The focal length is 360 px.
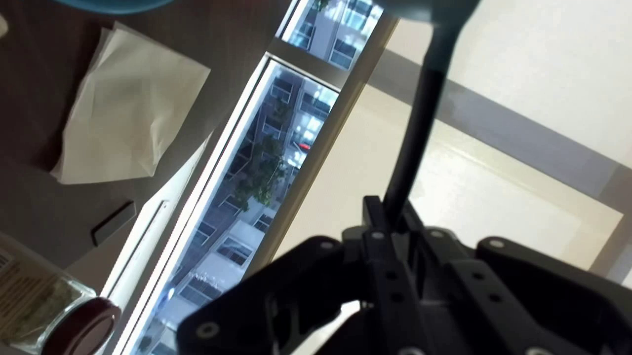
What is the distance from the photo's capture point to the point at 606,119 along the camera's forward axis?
0.707 metres

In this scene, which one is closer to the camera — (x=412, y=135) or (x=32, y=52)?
(x=412, y=135)

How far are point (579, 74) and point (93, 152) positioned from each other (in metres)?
0.831

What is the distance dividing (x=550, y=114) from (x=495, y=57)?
0.157 meters

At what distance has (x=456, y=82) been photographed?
749mm

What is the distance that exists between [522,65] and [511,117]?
10.5 centimetres

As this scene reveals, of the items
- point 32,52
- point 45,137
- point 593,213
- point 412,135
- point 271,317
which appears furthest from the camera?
point 593,213

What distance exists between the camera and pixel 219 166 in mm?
834

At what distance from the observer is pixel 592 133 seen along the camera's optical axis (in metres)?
0.711

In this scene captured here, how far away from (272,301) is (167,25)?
28.6 centimetres

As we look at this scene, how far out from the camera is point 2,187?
23.9cm

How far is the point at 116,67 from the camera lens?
266mm

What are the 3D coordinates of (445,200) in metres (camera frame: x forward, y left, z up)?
(0.757, -0.264, -0.045)

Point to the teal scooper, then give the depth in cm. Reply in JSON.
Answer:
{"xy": [422, 118], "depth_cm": 13.2}

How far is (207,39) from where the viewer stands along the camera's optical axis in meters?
0.362

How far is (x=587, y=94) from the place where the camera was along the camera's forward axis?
710 mm

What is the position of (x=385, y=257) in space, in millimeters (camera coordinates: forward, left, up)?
(109, -20, -24)

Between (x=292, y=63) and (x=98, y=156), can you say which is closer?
(x=98, y=156)
